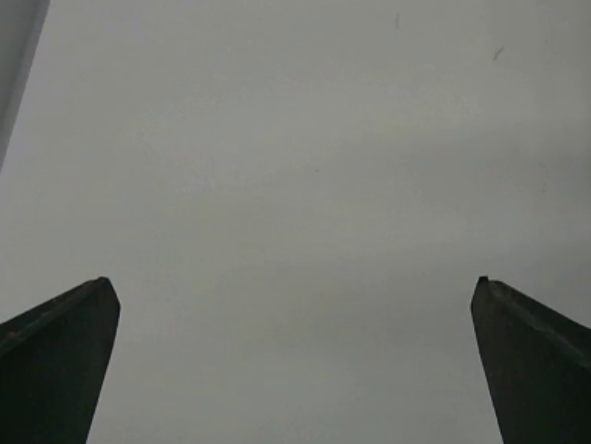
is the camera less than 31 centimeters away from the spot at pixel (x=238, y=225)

no

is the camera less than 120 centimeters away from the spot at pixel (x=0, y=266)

yes

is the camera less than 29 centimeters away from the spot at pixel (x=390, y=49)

no

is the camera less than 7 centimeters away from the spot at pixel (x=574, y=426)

no

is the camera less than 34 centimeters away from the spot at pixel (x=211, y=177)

no

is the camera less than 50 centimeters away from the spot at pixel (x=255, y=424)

yes

